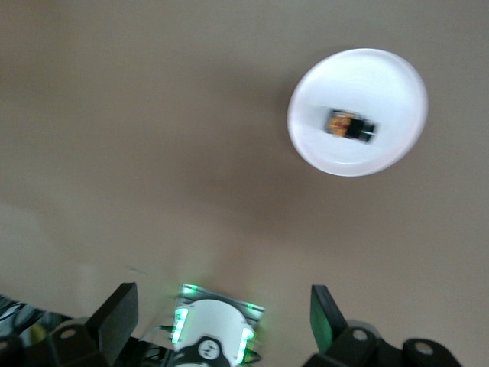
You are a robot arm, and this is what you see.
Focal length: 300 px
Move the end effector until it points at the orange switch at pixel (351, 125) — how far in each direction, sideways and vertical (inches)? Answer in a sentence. The offset is 6.4 in to the right and 4.5 in up.
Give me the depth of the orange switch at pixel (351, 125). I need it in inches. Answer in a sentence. Its depth is about 16.5 in.
